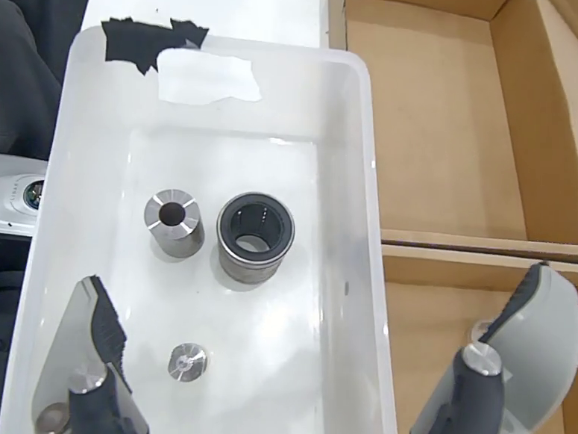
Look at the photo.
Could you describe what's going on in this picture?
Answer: A white plastic tub holds a few round metal parts, including a slotted silver one and a wider one with a black lining. Open cardboard boxes sit to its right, and grey and black gripper fingers reach in from the lower corners.
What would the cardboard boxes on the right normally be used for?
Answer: Storing or shipping things
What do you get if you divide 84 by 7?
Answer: 12
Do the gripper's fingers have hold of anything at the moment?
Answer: No, the fingers are wide apart and nothing is held between them.
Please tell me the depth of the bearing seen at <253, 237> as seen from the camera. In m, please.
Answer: 0.303
